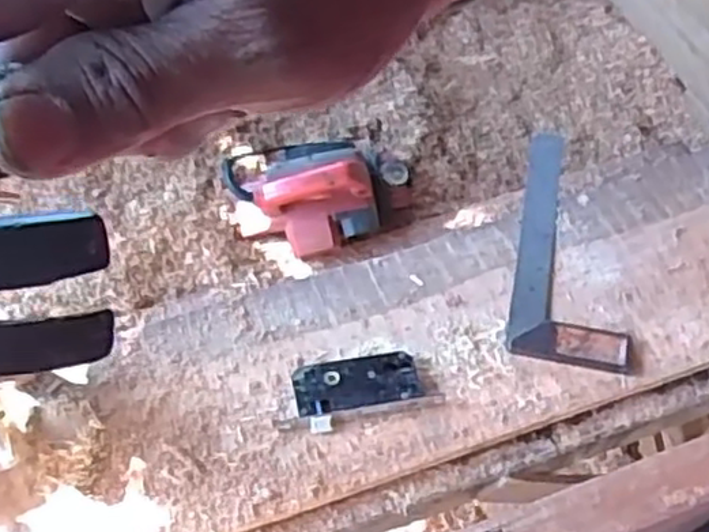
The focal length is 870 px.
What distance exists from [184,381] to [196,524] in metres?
0.149

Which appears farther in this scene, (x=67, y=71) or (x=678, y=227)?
(x=678, y=227)

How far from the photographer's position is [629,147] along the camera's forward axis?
158.4cm

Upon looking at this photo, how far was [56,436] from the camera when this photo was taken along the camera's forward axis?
2.730 feet

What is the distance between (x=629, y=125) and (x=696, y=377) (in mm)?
769

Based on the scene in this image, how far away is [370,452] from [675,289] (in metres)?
0.378

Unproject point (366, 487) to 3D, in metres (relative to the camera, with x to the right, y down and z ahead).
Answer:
(0.012, 0.211, 0.818)

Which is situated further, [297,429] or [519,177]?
[519,177]

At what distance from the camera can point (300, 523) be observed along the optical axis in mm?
807

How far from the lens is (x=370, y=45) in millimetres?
194

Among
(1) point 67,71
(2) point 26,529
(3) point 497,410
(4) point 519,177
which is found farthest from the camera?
(4) point 519,177

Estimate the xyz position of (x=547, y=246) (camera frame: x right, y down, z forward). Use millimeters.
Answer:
(212, -20, 964)

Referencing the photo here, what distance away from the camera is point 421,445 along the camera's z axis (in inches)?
32.69

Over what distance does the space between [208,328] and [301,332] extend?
0.098 meters

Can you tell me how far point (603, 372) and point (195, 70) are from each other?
0.767 metres

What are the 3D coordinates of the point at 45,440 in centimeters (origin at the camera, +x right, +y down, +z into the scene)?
(-29.9, 16.9, 82.7)

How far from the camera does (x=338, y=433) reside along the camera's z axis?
0.837 metres

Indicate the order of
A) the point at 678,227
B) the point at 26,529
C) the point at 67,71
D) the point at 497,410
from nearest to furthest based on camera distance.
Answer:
1. the point at 67,71
2. the point at 26,529
3. the point at 497,410
4. the point at 678,227

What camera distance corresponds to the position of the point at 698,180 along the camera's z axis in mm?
1022

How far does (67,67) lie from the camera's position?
0.171 metres

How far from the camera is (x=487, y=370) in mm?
879

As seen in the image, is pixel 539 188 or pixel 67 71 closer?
pixel 67 71

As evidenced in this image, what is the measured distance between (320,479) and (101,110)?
679 mm
